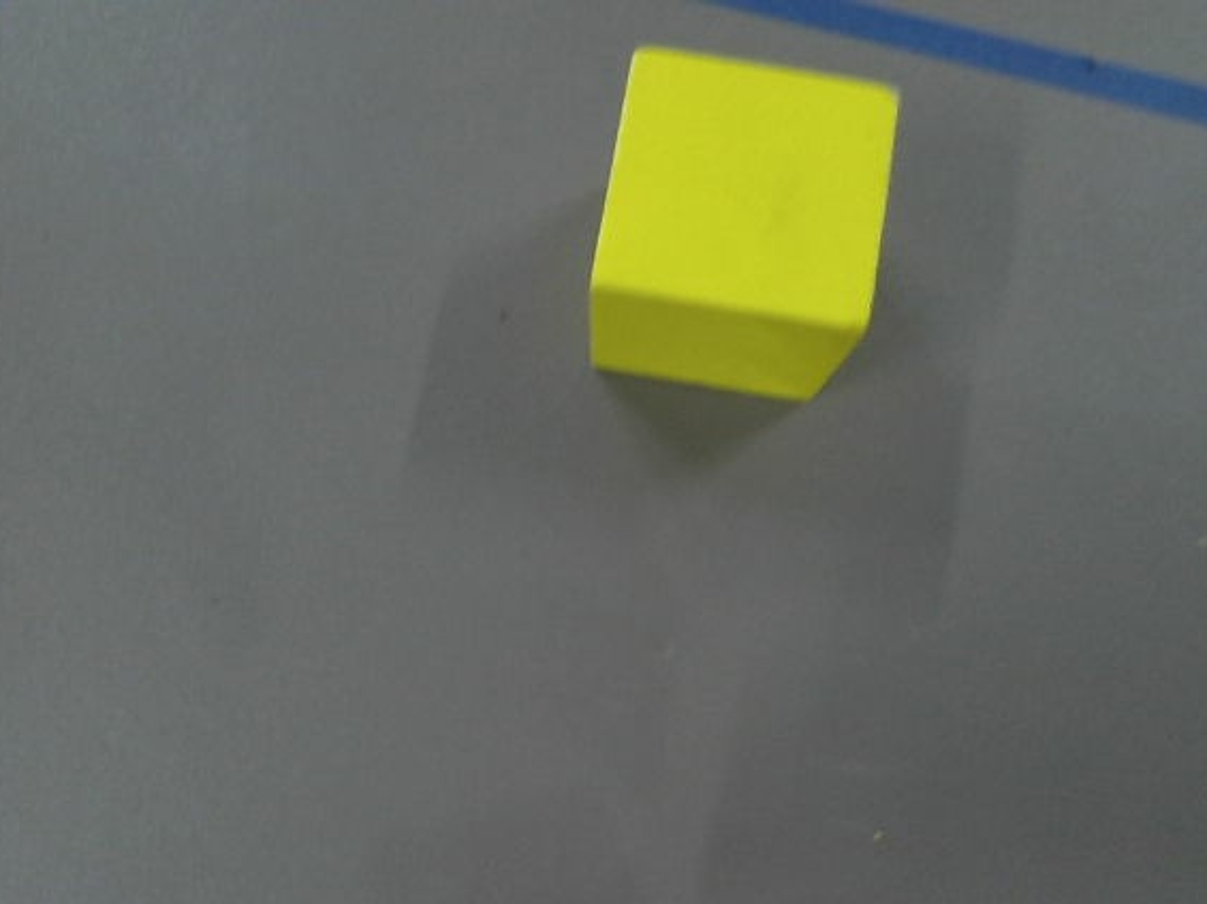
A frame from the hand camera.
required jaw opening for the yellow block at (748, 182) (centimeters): 5.0
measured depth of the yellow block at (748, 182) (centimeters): 18.2
